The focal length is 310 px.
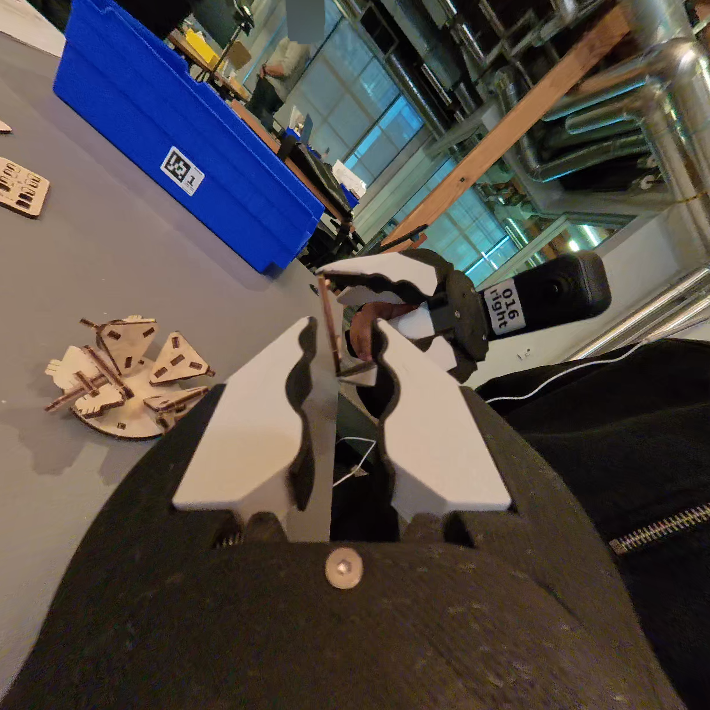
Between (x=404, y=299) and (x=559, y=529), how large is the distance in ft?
0.59

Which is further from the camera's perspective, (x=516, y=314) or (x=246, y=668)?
(x=516, y=314)

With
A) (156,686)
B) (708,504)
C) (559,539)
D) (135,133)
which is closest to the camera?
(156,686)

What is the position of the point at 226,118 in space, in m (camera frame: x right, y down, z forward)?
(-0.200, -0.365, 0.481)

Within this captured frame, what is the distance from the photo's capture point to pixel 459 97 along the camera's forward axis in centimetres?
415.6

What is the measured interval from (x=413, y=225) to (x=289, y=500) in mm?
2919

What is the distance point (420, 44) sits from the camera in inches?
155.16

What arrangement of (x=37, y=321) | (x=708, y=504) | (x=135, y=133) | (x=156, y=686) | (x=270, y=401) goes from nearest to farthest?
(x=156, y=686) → (x=270, y=401) → (x=37, y=321) → (x=708, y=504) → (x=135, y=133)

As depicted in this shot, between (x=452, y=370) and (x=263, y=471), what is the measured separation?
179 mm

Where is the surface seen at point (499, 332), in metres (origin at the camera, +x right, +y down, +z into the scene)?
(0.117, -0.019, 0.258)

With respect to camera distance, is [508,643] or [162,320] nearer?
[508,643]

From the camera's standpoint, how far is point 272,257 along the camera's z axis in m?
0.39

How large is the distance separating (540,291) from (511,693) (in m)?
0.23

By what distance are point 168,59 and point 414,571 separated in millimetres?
621

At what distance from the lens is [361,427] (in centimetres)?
39.8

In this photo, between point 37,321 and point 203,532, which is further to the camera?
point 37,321

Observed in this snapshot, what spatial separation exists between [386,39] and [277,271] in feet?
19.60

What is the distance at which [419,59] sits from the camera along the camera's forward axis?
4.49 m

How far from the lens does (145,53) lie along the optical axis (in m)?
0.29

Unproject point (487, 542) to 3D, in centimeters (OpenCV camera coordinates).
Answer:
(2.4, 3.4, 5.8)

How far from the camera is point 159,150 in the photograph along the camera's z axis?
0.34 meters

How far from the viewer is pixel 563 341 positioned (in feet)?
9.39

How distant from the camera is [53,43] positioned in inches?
15.56
